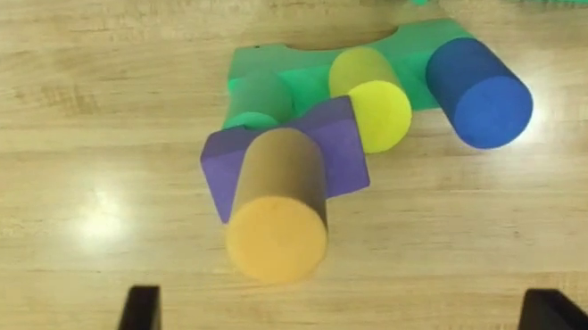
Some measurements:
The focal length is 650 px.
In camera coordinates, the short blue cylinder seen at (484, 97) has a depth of 32cm.
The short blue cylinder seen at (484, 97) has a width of 4cm.
